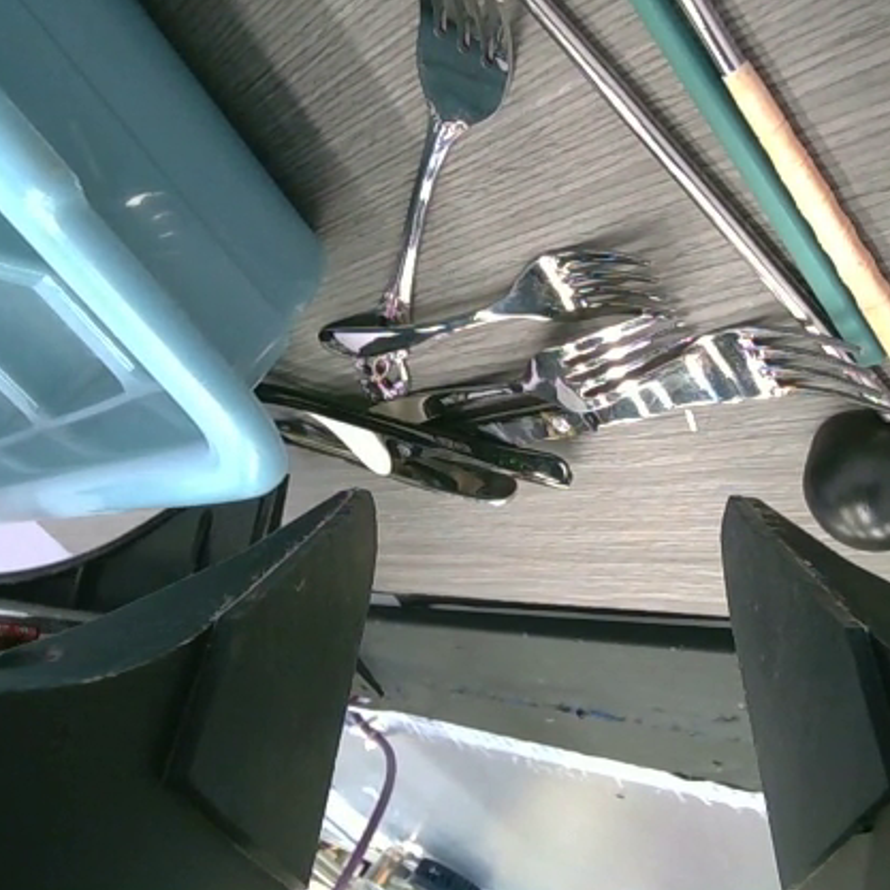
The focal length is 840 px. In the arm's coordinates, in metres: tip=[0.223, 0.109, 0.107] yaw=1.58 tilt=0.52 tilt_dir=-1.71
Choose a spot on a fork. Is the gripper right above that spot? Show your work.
Fork: pixel (568, 282)
Spot straight below the gripper: (729, 252)
Gap right in the image ≈ -0.045 m
Gap up in the image ≈ -0.028 m
Image right, in the arm's axes = (cos(yaw), sin(yaw)) = (cos(1.58), sin(1.58)) = (-0.009, 1.000)
Image up, in the arm's axes = (-sin(yaw), cos(yaw)) = (-1.000, -0.009)
Move = gap right * image right + gap up * image up = -0.045 * (-0.009, 1.000) + (-0.028) * (-1.000, -0.009) = (0.028, -0.045) m
Goal = tip + move = (0.223, 0.109) + (0.028, -0.045) = (0.251, 0.064) m
Length of the move = sqrt(0.028^2 + (-0.045)^2) = 0.053 m
Lined up (within 0.02 m)? 0.053 >= 0.02, so no
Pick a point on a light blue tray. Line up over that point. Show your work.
Light blue tray: pixel (94, 272)
Spot straight below the gripper: (729, 252)
Gap right in the image ≈ -0.110 m
Gap up in the image ≈ 0.012 m (measured parallel to the ground, though from here the point appears below the landing spot)
Image right, in the arm's axes = (cos(yaw), sin(yaw)) = (cos(1.58), sin(1.58)) = (-0.009, 1.000)
Image up, in the arm's axes = (-sin(yaw), cos(yaw)) = (-1.000, -0.009)
Move = gap right * image right + gap up * image up = -0.110 * (-0.009, 1.000) + 0.012 * (-1.000, -0.009) = (-0.011, -0.110) m
Goal = tip + move = (0.223, 0.109) + (-0.011, -0.110) = (0.212, -0.001) m
Length of the move = sqrt((-0.011)^2 + (-0.110)^2) = 0.111 m
Lined up before moving (within 0.02 m)? 0.111 >= 0.02, so no
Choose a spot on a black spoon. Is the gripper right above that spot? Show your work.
Black spoon: pixel (882, 479)
Spot straight below the gripper: (729, 252)
Gap right in the image ≈ 0.053 m
Gap up in the image ≈ -0.045 m
Image right, in the arm's axes = (cos(yaw), sin(yaw)) = (cos(1.58), sin(1.58)) = (-0.009, 1.000)
Image up, in the arm's axes = (-sin(yaw), cos(yaw)) = (-1.000, -0.009)
Move = gap right * image right + gap up * image up = 0.053 * (-0.009, 1.000) + (-0.045) * (-1.000, -0.009) = (0.045, 0.053) m
Goal = tip + move = (0.223, 0.109) + (0.045, 0.053) = (0.268, 0.162) m
Length of the move = sqrt(0.045^2 + 0.053^2) = 0.070 m
Lined up (within 0.02 m)? 0.070 >= 0.02, so no
